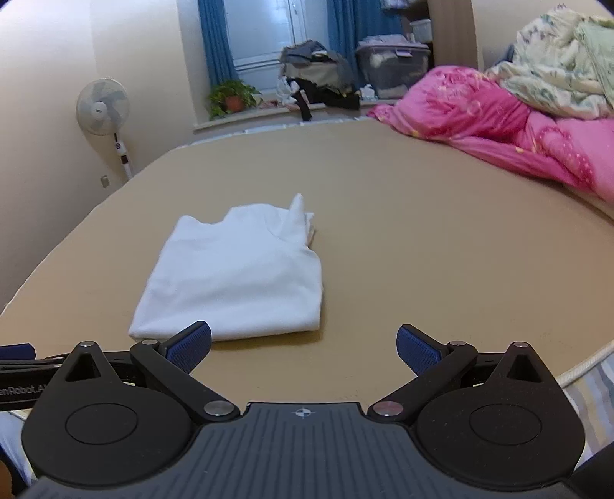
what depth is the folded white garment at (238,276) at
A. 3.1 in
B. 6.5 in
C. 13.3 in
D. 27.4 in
C. 13.3 in
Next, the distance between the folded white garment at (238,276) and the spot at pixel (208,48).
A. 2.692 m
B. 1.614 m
A. 2.692 m
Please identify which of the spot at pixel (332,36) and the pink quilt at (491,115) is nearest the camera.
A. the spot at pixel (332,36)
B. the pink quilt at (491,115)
B. the pink quilt at (491,115)
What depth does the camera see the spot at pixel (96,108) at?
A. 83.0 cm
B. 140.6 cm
B. 140.6 cm
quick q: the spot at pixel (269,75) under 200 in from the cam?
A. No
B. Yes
B. Yes
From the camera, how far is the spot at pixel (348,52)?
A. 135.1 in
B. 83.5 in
B. 83.5 in
